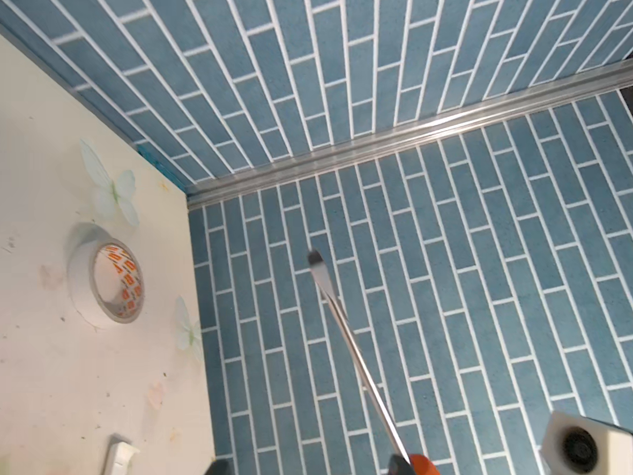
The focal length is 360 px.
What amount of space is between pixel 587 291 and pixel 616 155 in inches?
9.32

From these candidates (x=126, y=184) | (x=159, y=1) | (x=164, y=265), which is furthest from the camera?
(x=164, y=265)

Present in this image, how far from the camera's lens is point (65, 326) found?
33.7 centimetres

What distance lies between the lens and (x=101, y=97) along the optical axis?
49.5cm

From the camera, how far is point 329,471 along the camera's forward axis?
58.8cm

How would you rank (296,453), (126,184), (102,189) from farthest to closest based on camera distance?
(296,453) > (126,184) > (102,189)

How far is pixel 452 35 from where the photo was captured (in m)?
0.53

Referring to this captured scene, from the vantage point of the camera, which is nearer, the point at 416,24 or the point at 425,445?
the point at 416,24

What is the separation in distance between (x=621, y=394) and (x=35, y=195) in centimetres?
82.0

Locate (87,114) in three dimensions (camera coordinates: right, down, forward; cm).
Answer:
(-29.0, -14.2, 45.6)

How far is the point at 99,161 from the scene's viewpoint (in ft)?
1.49

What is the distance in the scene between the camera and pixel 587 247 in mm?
625

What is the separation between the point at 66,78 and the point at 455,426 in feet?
2.40

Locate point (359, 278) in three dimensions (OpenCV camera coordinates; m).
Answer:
(0.077, 0.076, 0.670)

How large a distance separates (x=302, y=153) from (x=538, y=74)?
438mm

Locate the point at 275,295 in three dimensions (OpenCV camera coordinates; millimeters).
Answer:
(-81, 108, 688)

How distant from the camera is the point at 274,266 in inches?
27.73

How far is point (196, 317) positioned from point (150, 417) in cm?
20.5

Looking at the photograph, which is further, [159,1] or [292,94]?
[292,94]

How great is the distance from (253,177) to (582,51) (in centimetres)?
60.5

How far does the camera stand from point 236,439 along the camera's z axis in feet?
2.05

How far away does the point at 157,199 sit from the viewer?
57.7 cm

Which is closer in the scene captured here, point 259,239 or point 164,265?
point 164,265
